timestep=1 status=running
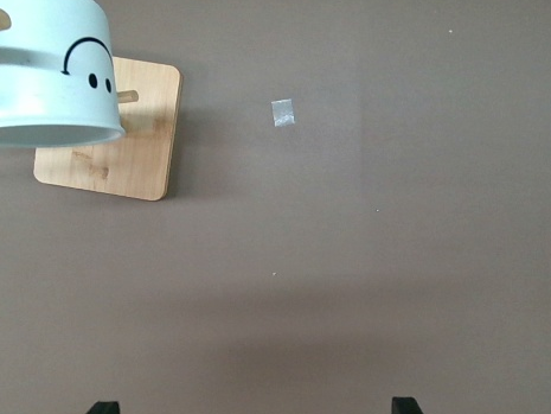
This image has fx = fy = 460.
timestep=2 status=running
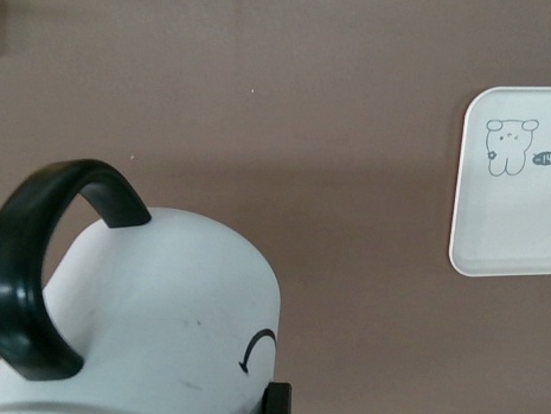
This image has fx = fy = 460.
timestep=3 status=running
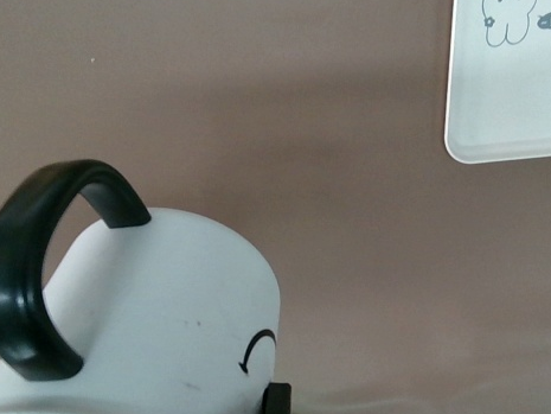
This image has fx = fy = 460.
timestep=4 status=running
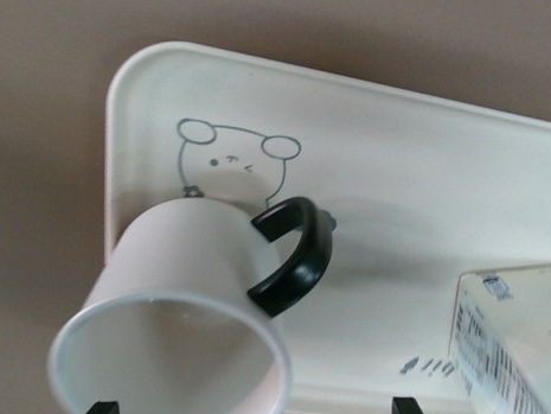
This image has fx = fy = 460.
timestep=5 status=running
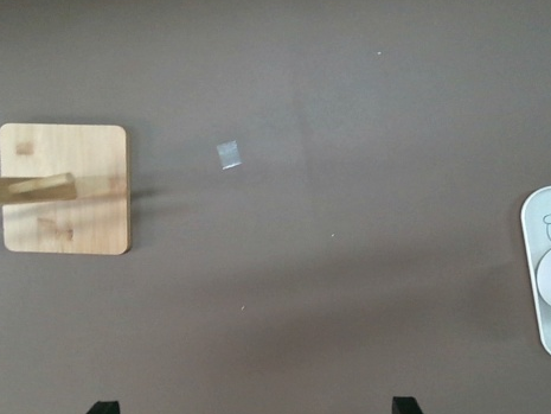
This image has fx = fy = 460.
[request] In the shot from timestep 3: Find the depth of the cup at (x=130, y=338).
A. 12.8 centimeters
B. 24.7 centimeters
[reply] A
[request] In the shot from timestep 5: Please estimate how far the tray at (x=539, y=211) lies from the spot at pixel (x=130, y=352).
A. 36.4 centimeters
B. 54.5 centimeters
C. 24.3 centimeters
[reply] B
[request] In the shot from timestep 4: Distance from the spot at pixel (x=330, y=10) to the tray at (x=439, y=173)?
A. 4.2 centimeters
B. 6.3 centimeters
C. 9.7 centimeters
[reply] C
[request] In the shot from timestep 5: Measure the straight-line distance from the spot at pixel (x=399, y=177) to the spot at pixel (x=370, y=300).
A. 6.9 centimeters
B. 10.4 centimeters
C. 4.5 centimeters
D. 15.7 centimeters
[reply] D
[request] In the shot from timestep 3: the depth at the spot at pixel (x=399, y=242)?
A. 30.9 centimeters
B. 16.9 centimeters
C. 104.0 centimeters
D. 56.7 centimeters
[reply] D
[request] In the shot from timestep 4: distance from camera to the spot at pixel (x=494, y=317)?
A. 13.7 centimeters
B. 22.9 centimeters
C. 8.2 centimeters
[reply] B
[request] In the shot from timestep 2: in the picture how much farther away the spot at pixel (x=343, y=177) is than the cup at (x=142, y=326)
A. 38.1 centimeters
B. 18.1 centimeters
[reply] A
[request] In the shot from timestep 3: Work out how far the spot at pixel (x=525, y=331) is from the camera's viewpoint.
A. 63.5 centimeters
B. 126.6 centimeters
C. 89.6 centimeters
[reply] A
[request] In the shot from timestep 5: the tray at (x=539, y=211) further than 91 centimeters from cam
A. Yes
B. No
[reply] B
